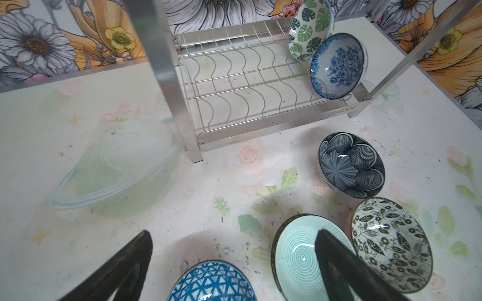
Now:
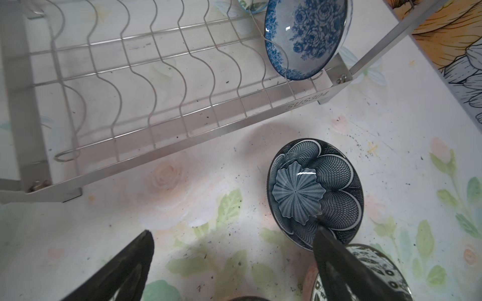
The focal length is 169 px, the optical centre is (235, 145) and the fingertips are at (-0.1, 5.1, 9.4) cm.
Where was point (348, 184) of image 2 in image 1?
[373, 163]
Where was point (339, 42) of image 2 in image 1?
[361, 76]
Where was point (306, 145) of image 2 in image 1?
[342, 137]
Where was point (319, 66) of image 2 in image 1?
[348, 90]
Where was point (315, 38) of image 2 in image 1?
[345, 74]
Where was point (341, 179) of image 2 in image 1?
[368, 161]
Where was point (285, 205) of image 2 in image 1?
[329, 177]
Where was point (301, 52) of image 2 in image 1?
[335, 83]
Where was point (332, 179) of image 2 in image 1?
[361, 162]
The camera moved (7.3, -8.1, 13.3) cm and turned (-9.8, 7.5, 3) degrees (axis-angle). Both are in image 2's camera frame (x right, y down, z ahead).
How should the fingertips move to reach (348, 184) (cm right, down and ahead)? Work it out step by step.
Match in image 1: (373, 163)
Lens distortion: small
Corrected for the turn = (373, 163) rotated by (9.8, -7.5, -3) degrees = (339, 128)
Parallax in y = 128 - 184 = -56 px
Pixels from centre = 128 - 145 = -17 px
Depth = (focal length * move down - pixels from centre * move ahead) / parallax = (169 * (-8.1) - (-17) * 13.3) / (-56) = (-1368.9 - (-226.1)) / (-56) = -1142.8 / (-56) = 20.4 cm
Right of the camera ≈ 13.7 cm
Down from the camera ≈ 4.5 cm
Offset = (right, down, depth) - fingertips = (13.7, 4.5, 20.4) - (-0.1, 5.1, 9.4) = (13.8, -0.6, 11.0) cm
Would the fingertips close on that exact spot? no
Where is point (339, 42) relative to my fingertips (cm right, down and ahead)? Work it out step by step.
Match in image 1: (361, 76)
Lens distortion: small
Corrected for the turn = (361, 76) rotated by (9.8, -7.5, -3) degrees = (334, 41)
Parallax in x = 334 - 339 = -5 px, too small to triangulate
Estimated depth ≈ 19.2 cm
Right of the camera ≈ 11.9 cm
Down from the camera ≈ -10.9 cm
Offset = (right, down, depth) - fingertips = (11.9, -10.9, 19.2) - (-0.1, 5.1, 9.4) = (12.0, -16.0, 9.8) cm
Would the fingertips close on that exact spot? no
